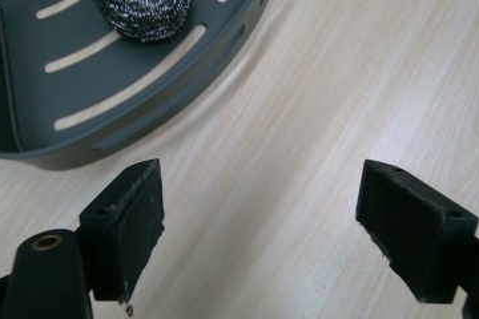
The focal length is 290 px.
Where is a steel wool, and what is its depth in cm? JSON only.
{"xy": [143, 16], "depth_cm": 16.6}
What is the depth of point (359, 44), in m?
0.199
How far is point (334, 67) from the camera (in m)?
0.195
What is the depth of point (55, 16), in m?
0.196
